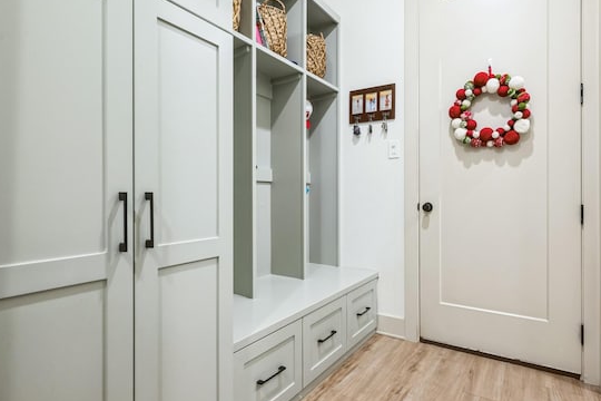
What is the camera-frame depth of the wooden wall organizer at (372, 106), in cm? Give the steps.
Opposite edges: (349, 103), (395, 103)
Actual size across the view ≈ 31.3 cm
Size in pixels = 395 − 349 = 46 px
Focal length ≈ 340 px
Distance = focal length × actual size ÷ size in pixels = 340 × 31.3 ÷ 46 = 231.3 cm
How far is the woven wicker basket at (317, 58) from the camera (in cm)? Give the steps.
Opposite edges: (319, 33), (319, 77)
Actual size across the view ≈ 29.5 cm
Size in pixels = 77 − 33 = 44 px
Distance = focal length × actual size ÷ size in pixels = 340 × 29.5 ÷ 44 = 228.0 cm
